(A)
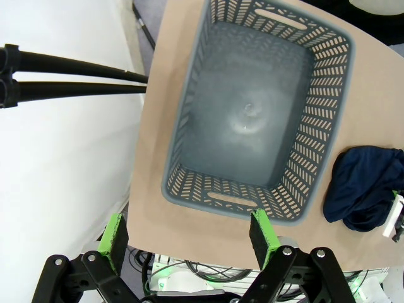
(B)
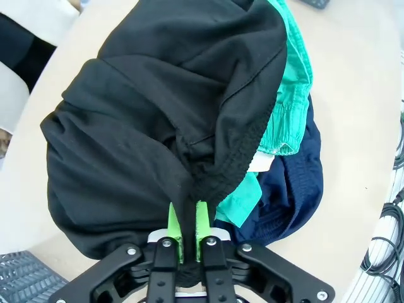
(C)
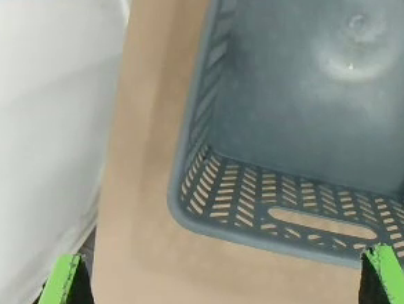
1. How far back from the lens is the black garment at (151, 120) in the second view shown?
Its depth is about 136 mm.
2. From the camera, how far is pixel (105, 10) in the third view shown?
It's roughly 1130 mm from the lens.
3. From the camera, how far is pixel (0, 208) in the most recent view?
714 mm from the camera.
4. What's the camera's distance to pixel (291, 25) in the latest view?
Looks like 393 mm.
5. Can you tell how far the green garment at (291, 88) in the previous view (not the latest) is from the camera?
Roughly 182 mm from the viewpoint.
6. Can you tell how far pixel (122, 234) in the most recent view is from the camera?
Maybe 478 mm.
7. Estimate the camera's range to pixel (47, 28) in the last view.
The camera is 866 mm from pixel (47, 28) in the last view.
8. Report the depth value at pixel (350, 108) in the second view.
That's 294 mm.
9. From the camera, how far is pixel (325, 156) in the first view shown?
Approximately 299 mm.
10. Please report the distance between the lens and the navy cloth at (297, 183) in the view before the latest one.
226 mm from the camera.
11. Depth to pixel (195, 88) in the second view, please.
Pixel (195, 88) in the second view sits about 134 mm away.
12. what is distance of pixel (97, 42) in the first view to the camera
Maybe 820 mm.
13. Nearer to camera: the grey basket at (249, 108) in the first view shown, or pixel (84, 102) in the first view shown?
Looks like the grey basket at (249, 108) in the first view shown.
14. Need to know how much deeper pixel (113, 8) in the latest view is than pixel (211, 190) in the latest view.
810 mm.
